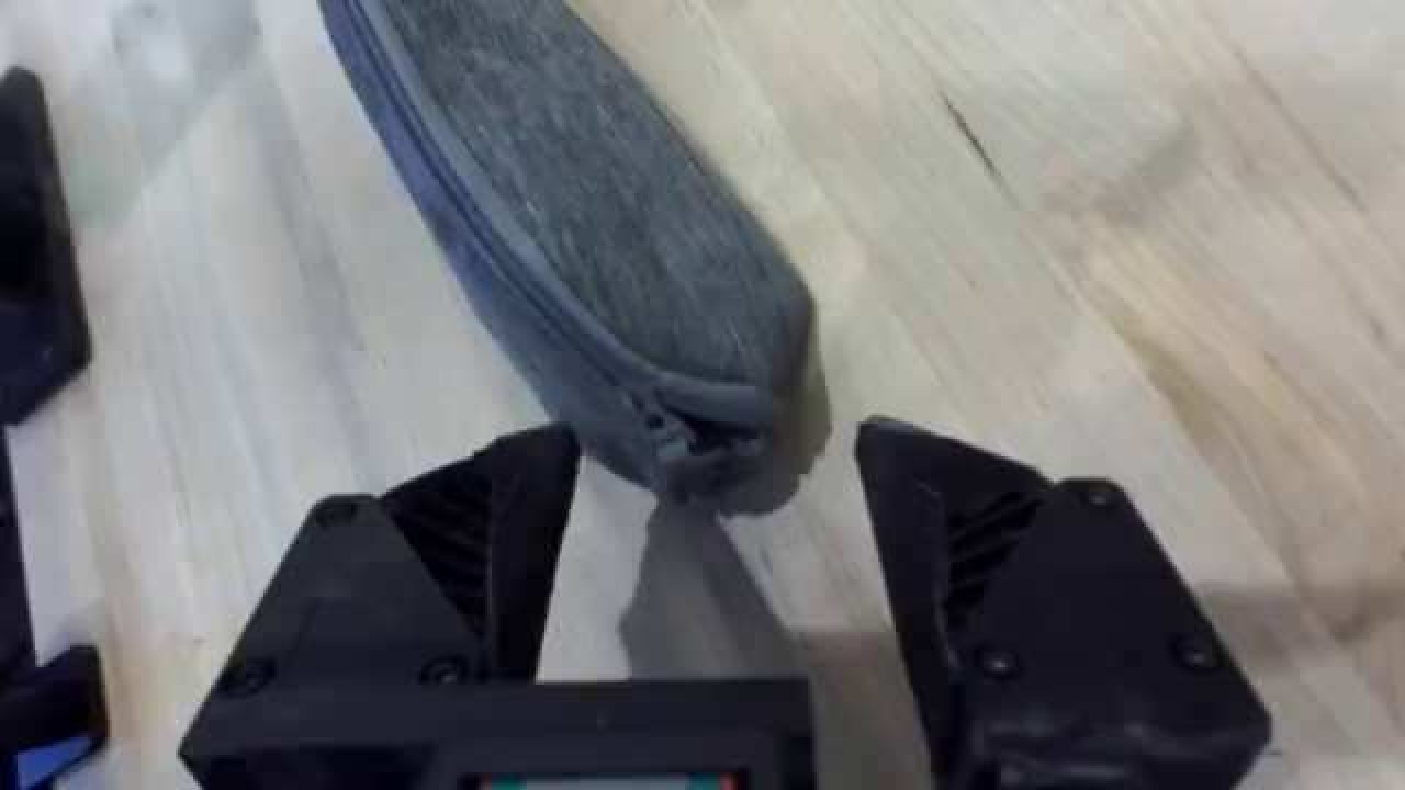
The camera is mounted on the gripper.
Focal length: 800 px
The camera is 23.1 centimeters above the table.
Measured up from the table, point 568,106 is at 6.3 centimeters.
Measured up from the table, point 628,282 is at 6.9 centimeters.
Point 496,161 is 8.5 centimeters above the table.
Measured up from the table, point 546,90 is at 6.5 centimeters.
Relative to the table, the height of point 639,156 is 5.1 centimeters.
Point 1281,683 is 0.0 centimeters above the table.
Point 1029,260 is 0.0 centimeters above the table.
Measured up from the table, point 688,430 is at 5.3 centimeters.
